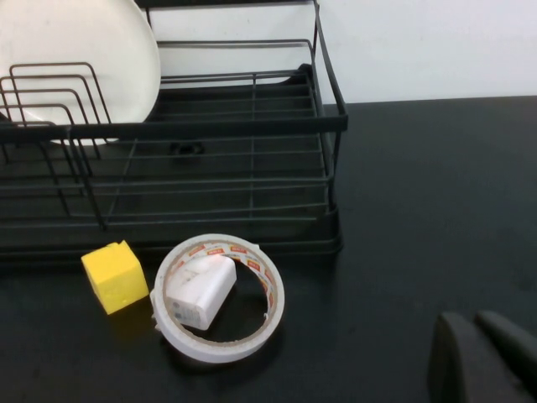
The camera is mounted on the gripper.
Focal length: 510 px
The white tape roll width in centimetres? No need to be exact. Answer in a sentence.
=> The width of the white tape roll is 9 centimetres.
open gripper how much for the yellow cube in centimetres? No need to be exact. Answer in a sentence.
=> A gripper closing on the yellow cube needs an opening of about 4 centimetres.
